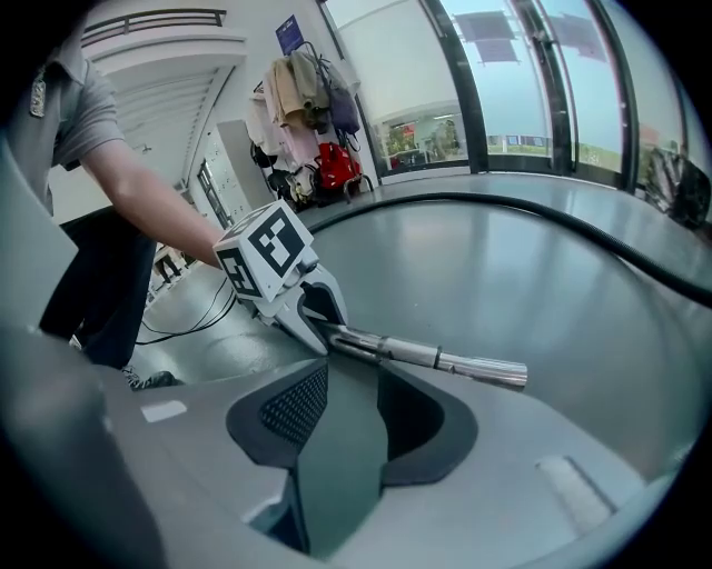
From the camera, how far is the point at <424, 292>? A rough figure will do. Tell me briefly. Estimated at 28 cm.
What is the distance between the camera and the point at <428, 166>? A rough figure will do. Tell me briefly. 128 cm or so.
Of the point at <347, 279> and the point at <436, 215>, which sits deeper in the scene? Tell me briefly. The point at <436, 215> is further away.
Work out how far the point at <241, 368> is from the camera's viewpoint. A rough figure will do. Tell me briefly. It's 26 cm away.
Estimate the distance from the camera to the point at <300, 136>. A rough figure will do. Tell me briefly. Its depth is about 108 cm.
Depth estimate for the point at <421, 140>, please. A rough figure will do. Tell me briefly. About 120 cm from the camera.
